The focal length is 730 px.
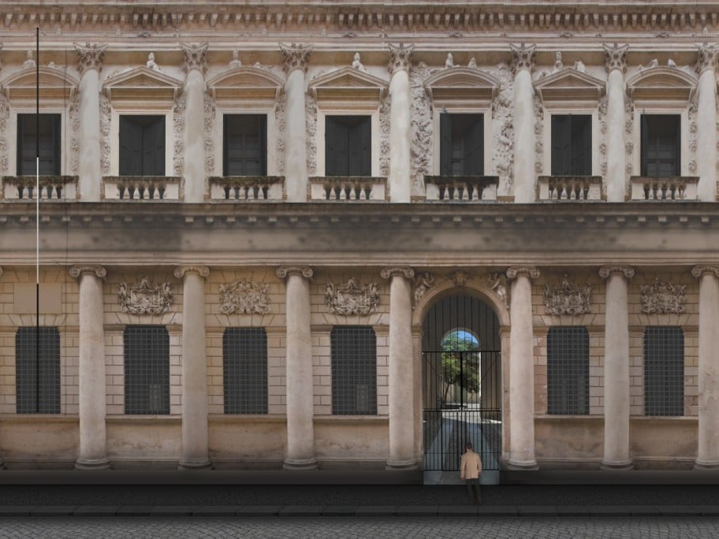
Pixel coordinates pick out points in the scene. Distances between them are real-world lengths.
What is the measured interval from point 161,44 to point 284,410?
33.7ft

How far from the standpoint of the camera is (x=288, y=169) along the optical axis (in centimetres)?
1924

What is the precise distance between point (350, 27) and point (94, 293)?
31.9 ft

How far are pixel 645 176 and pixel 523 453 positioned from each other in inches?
314

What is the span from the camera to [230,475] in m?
18.9

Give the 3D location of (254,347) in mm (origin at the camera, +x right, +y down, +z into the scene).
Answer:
(-2807, 2070, 19576)

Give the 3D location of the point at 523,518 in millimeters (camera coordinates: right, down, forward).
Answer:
(3506, 5331, 15773)

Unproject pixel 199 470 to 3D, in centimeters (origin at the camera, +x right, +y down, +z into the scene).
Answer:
(-412, 517, 1893)

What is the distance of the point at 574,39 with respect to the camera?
19474mm

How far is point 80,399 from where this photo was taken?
1917cm

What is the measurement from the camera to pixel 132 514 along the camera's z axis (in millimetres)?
15852

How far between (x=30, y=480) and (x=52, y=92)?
10134mm

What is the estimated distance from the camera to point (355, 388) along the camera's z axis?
64.2ft

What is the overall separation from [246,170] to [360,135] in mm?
3234

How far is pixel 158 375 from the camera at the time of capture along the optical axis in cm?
1953

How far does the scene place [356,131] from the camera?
19.9 metres

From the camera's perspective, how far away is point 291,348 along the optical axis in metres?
19.2

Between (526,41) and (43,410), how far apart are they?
53.0 feet
